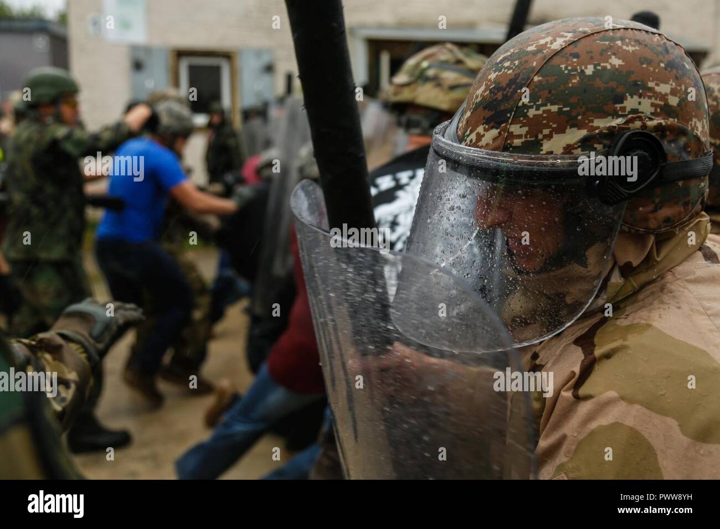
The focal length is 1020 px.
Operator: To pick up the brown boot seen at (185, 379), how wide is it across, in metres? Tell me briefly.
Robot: About 0.09 m.
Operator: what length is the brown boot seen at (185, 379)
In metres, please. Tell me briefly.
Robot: Probably 0.27 m.
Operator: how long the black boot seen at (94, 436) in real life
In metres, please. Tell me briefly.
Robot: Looks like 0.26 m.
